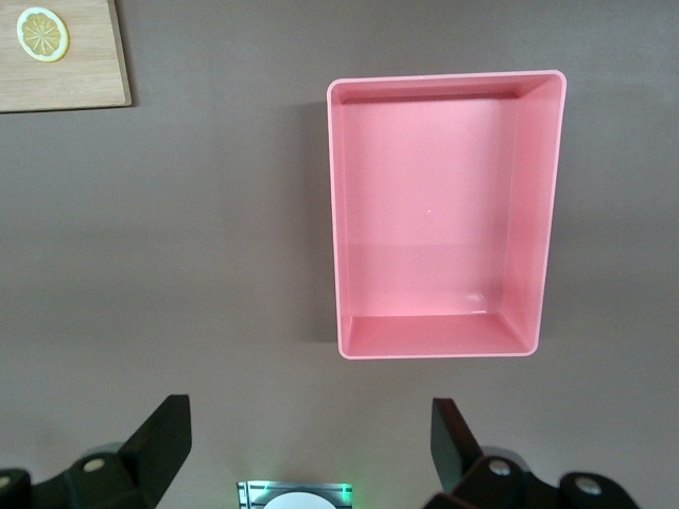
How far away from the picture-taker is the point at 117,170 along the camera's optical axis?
1.805 ft

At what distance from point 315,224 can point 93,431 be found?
51.7cm

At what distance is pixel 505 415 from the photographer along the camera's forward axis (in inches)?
25.02

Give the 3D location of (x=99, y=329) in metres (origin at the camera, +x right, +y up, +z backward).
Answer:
(-0.370, -0.111, -0.621)

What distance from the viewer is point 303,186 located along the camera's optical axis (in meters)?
0.547

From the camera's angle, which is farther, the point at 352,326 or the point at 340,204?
the point at 352,326

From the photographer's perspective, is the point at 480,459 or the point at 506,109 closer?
the point at 480,459

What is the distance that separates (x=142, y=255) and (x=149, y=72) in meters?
0.244

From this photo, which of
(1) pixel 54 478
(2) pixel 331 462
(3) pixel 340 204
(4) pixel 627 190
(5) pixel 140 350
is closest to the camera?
(1) pixel 54 478

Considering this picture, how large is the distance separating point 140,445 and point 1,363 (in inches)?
28.63

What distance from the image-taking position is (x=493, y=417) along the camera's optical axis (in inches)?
25.11

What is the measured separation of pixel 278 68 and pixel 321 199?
0.172 metres

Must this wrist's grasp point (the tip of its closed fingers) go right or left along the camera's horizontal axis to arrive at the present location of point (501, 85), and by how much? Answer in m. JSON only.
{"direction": "right", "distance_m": 0.188}

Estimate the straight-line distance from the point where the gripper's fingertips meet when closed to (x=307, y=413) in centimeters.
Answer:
52.3

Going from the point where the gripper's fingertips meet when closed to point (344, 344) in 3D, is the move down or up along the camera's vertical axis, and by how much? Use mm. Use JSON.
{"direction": "down", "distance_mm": 48}

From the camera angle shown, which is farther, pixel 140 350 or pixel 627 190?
pixel 140 350

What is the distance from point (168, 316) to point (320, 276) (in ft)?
0.785

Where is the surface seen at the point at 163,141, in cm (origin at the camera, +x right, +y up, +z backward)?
(-23.4, 15.1, -53.7)

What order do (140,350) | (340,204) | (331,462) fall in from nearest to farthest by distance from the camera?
(340,204), (140,350), (331,462)

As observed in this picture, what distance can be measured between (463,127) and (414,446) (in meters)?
0.494

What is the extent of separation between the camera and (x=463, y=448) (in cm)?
11.4

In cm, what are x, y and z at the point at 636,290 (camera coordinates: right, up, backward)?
(41.0, -4.7, -56.7)

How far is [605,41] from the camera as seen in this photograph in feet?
1.583

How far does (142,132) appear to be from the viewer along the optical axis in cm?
53.5

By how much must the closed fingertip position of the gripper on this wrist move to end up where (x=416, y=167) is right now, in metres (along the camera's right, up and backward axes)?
(0.107, 0.175, -0.368)

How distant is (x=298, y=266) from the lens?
58.0 cm

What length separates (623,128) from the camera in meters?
0.509
